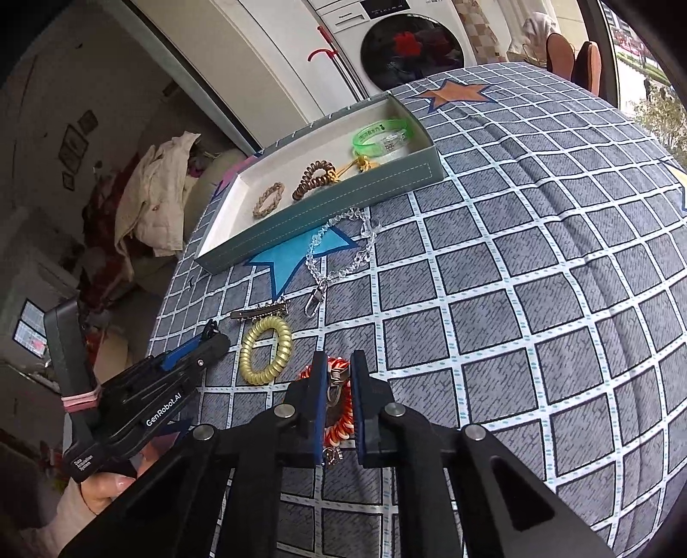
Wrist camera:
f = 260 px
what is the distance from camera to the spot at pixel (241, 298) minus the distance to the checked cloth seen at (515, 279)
Relative to the camera, the spot at pixel (241, 298) is deeper than the checked cloth seen at (515, 279) by 4.8 inches.
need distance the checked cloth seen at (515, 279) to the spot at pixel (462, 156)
In the real scene, the checked cloth seen at (515, 279) and the spot at pixel (462, 156) are separated by 5.8 inches, point to point.
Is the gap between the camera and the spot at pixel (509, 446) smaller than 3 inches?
no
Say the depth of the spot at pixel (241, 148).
Relative to the camera, the spot at pixel (241, 148) sits at a depth of 42.7 inches.
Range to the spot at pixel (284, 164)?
The depth of the spot at pixel (284, 164) is 15.4 inches.
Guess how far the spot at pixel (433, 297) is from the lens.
The distance from the camera to the spot at pixel (433, 297) is 6.1 inches.
